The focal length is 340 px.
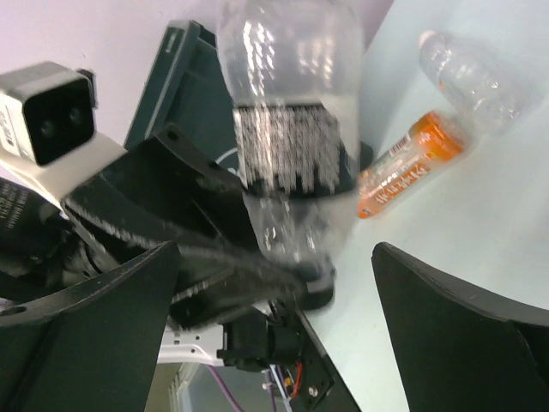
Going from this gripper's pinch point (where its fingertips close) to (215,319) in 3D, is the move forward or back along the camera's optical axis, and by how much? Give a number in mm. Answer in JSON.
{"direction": "forward", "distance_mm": 38}

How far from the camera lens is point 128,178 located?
19.9 centimetres

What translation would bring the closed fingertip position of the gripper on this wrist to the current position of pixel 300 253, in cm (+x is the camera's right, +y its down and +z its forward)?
(1.2, 0.5, 0.9)

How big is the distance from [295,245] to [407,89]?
47.6 centimetres

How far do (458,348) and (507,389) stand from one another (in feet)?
0.045

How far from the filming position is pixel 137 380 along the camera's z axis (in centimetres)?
10.6

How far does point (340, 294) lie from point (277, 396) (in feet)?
0.744

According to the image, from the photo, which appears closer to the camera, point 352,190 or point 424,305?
point 424,305

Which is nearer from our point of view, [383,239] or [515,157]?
[515,157]

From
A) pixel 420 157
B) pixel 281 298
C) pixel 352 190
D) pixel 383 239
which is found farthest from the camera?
pixel 383 239

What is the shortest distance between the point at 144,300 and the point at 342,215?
8.9 cm

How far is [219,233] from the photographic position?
0.235 meters

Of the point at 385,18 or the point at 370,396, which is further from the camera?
the point at 385,18

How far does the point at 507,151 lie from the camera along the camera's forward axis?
37.8 centimetres

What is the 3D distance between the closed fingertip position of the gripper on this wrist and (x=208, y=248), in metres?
0.039

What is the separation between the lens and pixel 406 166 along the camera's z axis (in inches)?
16.95

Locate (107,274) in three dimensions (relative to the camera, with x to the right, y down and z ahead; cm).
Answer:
(-5.3, 2.0, 10.3)

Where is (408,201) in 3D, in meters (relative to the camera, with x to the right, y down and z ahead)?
(0.184, -0.010, 0.473)

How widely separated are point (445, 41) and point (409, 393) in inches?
18.28

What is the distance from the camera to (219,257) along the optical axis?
16.7 centimetres

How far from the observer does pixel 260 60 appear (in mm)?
132

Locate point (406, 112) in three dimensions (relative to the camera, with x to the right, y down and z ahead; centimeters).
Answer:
(20.1, -15.1, 52.4)

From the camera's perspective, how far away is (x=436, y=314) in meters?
0.089

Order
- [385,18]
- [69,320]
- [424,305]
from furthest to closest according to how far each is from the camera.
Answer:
[385,18], [424,305], [69,320]

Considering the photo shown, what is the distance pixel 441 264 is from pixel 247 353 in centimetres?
29.2

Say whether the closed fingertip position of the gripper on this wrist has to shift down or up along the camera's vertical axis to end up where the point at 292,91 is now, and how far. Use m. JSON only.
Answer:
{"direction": "up", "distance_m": 0.063}

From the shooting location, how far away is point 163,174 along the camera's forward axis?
0.218 meters
